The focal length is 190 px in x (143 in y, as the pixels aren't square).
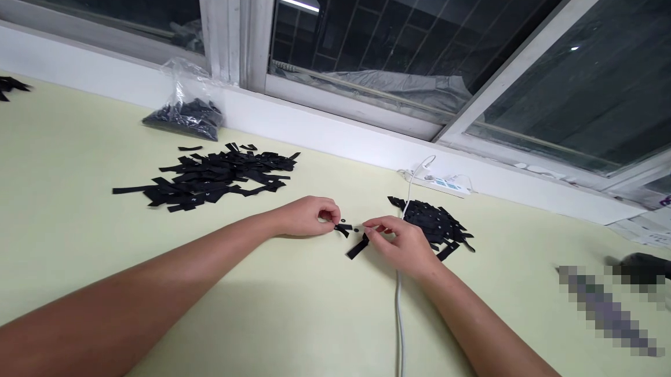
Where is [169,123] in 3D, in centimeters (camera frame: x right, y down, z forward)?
(-41.5, -21.7, 44.9)

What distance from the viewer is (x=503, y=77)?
1.525ft

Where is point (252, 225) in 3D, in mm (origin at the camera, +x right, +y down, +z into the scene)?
(-113, 66, 257)

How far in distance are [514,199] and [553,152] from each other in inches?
10.31

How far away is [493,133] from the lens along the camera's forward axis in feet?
2.85

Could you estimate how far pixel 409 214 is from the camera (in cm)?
44.6

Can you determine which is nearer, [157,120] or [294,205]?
[294,205]

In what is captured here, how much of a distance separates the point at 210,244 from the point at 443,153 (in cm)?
72.9

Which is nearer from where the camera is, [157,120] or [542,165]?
[157,120]

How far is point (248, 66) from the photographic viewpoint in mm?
529

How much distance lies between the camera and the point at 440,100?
0.73 metres

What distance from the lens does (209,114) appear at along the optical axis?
1.601 ft

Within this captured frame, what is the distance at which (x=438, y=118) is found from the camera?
0.73 meters

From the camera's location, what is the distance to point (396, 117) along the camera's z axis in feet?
2.05

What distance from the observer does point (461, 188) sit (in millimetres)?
642

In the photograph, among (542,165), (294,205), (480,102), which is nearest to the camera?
(294,205)

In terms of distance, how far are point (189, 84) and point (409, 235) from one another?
698 millimetres

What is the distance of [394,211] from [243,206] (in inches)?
13.02

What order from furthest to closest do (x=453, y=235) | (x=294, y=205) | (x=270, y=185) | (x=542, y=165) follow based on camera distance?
(x=542, y=165), (x=453, y=235), (x=270, y=185), (x=294, y=205)

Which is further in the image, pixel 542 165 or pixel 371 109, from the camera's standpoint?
pixel 542 165

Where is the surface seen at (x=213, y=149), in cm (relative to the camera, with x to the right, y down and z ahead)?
(-30.4, -13.0, 45.5)

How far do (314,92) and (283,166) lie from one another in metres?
0.37

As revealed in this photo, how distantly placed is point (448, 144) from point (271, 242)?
0.68 metres
